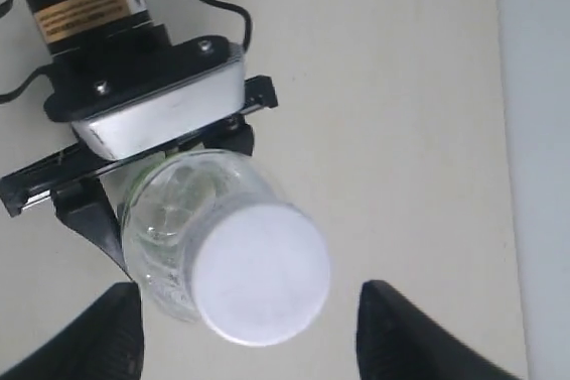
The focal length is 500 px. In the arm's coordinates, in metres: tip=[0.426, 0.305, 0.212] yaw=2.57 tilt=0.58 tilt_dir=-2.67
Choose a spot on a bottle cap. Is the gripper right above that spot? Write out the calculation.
Bottle cap: at (258, 274)
Going straight down, the gripper lands at: (242, 316)
Offset right in the picture ≈ 0.004 m
Offset up in the picture ≈ 0.011 m
Picture right, in the arm's axes = (cos(yaw), sin(yaw)) = (cos(2.57), sin(2.57)) = (-0.841, 0.541)
Picture up, in the arm's axes = (-sin(yaw), cos(yaw)) = (-0.541, -0.841)
Move = offset right * picture right + offset up * picture up = 0.004 * (-0.841, 0.541) + 0.011 * (-0.541, -0.841) = (-0.009, -0.007) m
Goal = tip + move = (0.426, 0.305) + (-0.009, -0.007) = (0.417, 0.298) m
Distance to move = sqrt((-0.009)^2 + (-0.007)^2) = 0.011 m
Lined up (within 0.02 m)? 0.011 < 0.02, so yes
